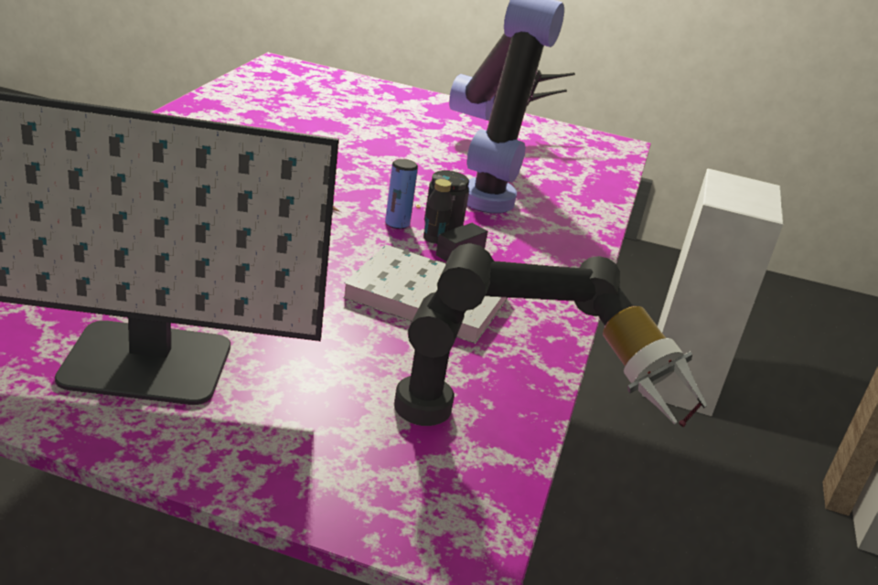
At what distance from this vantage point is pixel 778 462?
9.405 ft

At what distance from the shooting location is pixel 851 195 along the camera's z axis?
12.464ft

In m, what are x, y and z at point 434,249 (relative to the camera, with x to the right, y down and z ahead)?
(-0.008, -0.085, 1.768)

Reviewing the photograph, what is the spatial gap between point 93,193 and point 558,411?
731mm

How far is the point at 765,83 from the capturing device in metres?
3.678

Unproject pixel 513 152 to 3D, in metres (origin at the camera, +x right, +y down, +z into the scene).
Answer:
(0.155, -0.292, 1.881)

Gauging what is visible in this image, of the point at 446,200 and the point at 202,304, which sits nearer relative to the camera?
the point at 202,304

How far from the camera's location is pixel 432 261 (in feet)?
5.438

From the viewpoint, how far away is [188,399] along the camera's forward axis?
1.262 metres

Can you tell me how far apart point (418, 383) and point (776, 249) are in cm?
311.8

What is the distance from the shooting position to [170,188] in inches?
46.64

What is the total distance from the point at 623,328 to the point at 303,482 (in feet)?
1.609

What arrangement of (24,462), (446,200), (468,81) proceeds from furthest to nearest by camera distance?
(468,81), (446,200), (24,462)

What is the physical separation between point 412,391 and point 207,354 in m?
0.318

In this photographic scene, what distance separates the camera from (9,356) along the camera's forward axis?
1.302 meters

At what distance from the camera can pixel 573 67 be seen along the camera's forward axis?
3.842m

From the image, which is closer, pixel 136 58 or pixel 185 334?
pixel 185 334
